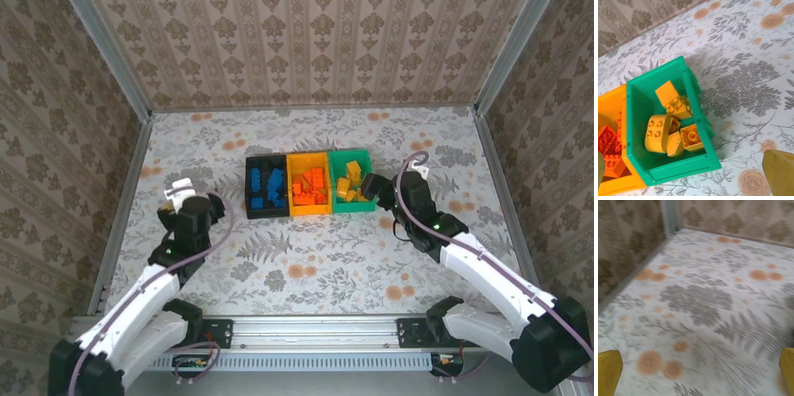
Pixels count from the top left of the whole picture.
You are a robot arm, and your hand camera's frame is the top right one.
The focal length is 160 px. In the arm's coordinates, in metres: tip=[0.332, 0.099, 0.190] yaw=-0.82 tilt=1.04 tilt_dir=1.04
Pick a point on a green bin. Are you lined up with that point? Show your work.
Green bin: at (637, 110)
Where the gripper would land if it went straight down: (735, 177)
Error right in the image: about -0.140 m
Error up in the image: about 0.110 m
Image right, in the arm's axes = (cos(yaw), sin(yaw)) = (cos(-0.82), sin(-0.82)) = (0.682, -0.731)
Image up, in the arm's axes = (-sin(yaw), cos(yaw)) = (0.731, 0.682)
Move = error right * image right + error up * image up = -0.140 * (0.682, -0.731) + 0.110 * (0.731, 0.682) = (-0.015, 0.177) m
New position = tip + move = (0.332, 0.099) + (-0.015, 0.177) = (0.317, 0.276) m
Distance to move = sqrt((-0.015)^2 + 0.177^2) = 0.178 m
Lined up (within 0.02 m)? 0.178 >= 0.02, so no
